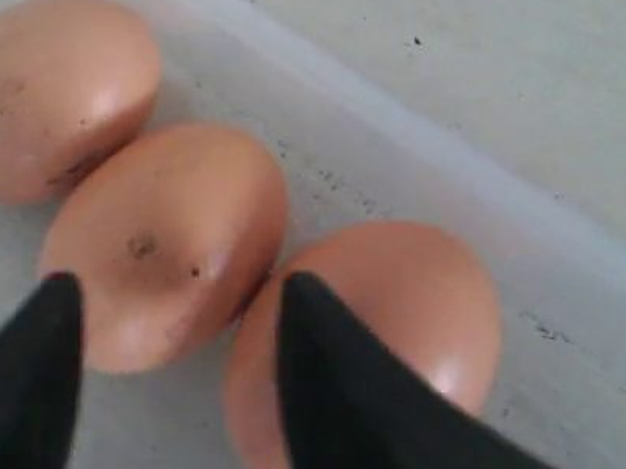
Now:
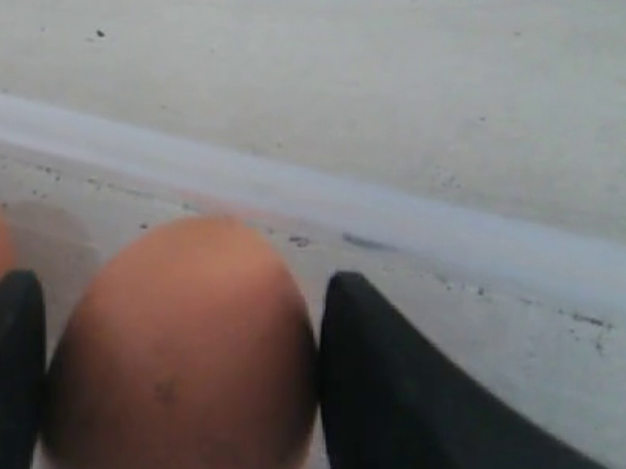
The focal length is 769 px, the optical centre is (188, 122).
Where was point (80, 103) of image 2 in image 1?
[380, 95]
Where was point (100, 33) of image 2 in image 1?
[417, 41]
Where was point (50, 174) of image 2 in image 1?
[334, 145]
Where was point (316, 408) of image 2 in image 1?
on the gripper
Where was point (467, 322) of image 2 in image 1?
out of view
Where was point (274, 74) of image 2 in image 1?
[572, 136]
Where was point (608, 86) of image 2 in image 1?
out of view
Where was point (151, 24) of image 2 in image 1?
[468, 50]
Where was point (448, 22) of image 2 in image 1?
out of view
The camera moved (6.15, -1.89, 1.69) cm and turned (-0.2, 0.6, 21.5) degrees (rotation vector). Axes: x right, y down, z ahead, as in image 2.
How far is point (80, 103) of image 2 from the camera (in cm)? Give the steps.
In image 1: (380, 95)
Lens distortion: small
Without the rotation = (380, 95) rotated by (0.2, -0.6, -21.5) degrees = (348, 26)
Parallax in x = 348 - 80 = 268 px
Pixels from centre = 348 - 188 = 160 px
Depth = (focal length × move right - pixels from centre × move ahead) / parallax = (769 × 6.15 - 160 × 1.69) / 268 = (4729.35 - 270.4) / 268 = 4458.95 / 268 = 16.6 cm
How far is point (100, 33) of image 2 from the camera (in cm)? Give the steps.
In image 1: (417, 41)
Lens distortion: small
Without the rotation = (417, 41) rotated by (0.2, -0.6, -21.5) degrees = (363, -38)
Parallax in x = 363 - 100 = 263 px
Pixels from centre = 363 - 188 = 175 px
Depth = (focal length × move right - pixels from centre × move ahead) / parallax = (769 × 6.15 - 175 × 1.69) / 263 = (4729.35 - 295.75) / 263 = 4433.6 / 263 = 16.9 cm
